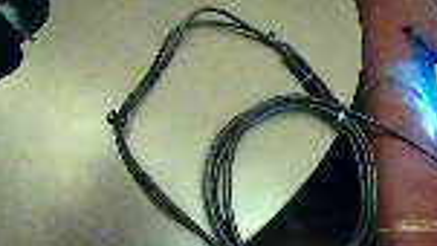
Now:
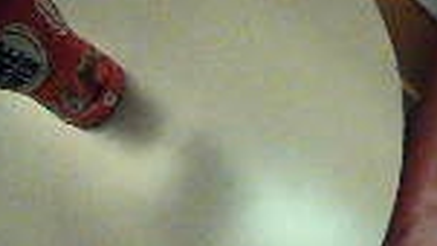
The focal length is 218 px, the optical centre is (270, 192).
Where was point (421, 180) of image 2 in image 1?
[368, 10]
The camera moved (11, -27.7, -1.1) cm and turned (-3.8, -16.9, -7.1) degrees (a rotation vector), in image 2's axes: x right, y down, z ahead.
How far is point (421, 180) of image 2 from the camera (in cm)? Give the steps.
Match in image 1: (368, 10)
Lens distortion: too large to triangulate
Depth by eye ≈ 19.8 cm
